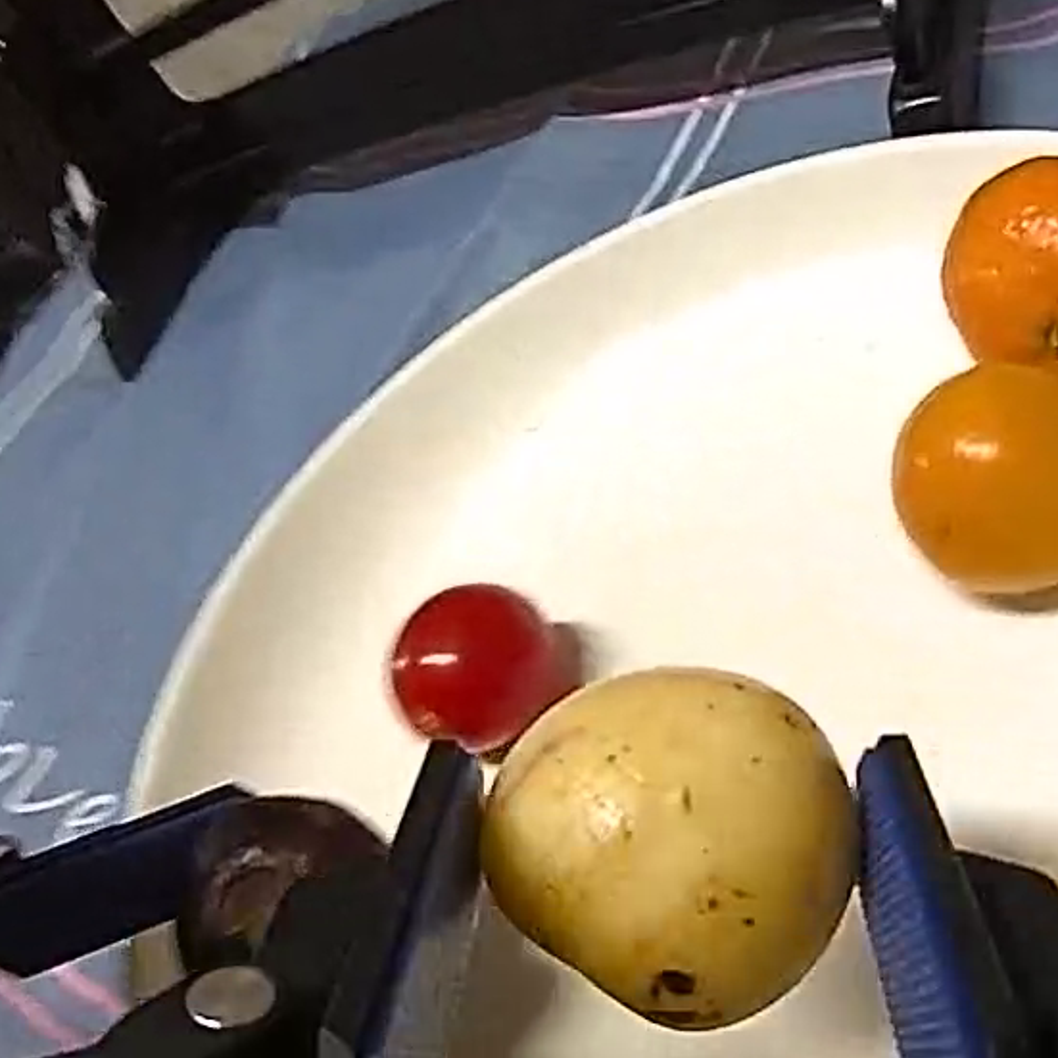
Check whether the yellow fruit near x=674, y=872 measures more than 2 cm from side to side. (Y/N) Y.
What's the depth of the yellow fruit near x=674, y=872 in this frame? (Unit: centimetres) 10.5 cm.
